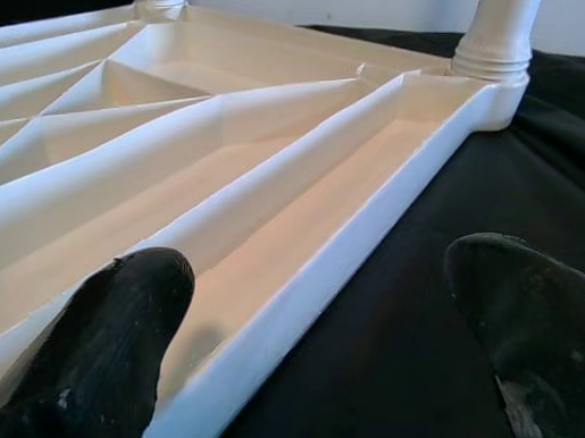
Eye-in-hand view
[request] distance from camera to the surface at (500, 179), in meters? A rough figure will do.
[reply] 0.28 meters
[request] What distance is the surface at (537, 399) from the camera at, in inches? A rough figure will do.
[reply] 3 inches
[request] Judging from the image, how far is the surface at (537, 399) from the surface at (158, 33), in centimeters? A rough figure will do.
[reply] 46 centimeters
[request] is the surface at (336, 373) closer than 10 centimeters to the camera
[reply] no
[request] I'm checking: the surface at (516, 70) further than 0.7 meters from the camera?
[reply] no
